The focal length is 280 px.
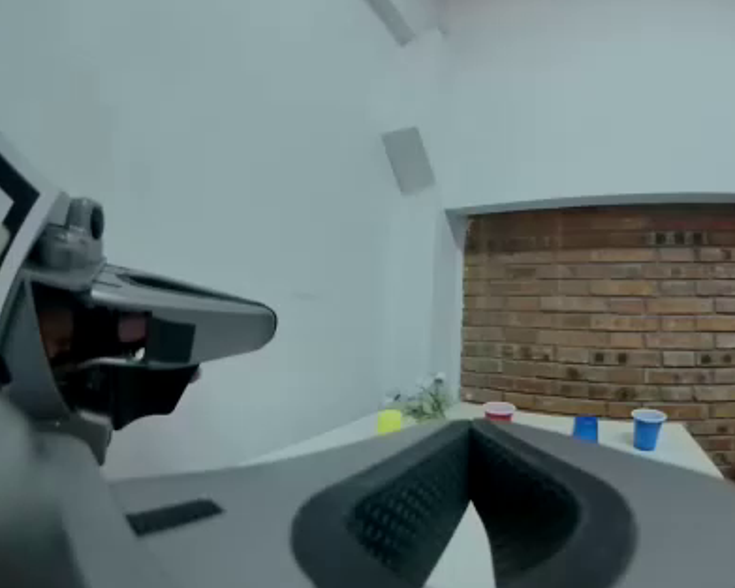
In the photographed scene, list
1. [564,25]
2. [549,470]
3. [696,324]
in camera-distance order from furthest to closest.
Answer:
[564,25]
[696,324]
[549,470]

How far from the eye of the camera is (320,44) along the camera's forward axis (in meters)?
0.721

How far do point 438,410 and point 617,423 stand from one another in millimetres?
481

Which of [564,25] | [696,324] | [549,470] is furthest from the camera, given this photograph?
[564,25]

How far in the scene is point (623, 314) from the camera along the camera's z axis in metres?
0.657

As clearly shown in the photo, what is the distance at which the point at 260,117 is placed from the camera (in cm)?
63.4

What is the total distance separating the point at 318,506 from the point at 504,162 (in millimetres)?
1019

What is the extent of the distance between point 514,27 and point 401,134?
0.761 meters

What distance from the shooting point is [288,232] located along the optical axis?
2.340 ft

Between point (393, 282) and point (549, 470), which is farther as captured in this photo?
point (393, 282)

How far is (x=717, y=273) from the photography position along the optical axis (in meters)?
0.440

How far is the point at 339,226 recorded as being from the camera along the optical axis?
2.714 feet

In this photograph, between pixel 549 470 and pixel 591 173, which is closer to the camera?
pixel 549 470

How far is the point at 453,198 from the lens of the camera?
94.1cm

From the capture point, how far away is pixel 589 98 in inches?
24.60

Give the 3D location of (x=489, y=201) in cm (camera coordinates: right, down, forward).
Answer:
(39.3, -31.4, 85.5)

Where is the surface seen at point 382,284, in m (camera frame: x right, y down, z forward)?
(0.048, -0.031, 0.961)

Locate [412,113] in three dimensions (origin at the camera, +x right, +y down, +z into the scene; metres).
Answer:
(0.118, -0.616, 0.870)

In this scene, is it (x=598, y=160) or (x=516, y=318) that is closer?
(x=598, y=160)

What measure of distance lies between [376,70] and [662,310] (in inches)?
51.65

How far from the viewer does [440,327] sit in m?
0.961

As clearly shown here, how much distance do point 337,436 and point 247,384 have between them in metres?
0.226
